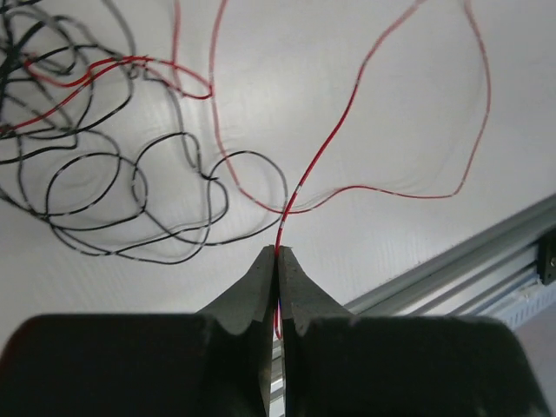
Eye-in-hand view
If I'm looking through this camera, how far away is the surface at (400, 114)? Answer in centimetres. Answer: Estimated at 26.6 cm.
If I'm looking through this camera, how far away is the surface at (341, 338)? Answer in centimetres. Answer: Estimated at 3.2 cm.
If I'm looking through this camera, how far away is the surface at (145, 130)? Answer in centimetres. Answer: Estimated at 19.0 cm.
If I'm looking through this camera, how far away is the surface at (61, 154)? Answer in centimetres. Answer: Estimated at 17.6 cm.
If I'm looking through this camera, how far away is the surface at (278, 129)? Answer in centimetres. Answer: Estimated at 22.5 cm.
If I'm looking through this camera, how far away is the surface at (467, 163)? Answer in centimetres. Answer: Estimated at 31.7 cm.
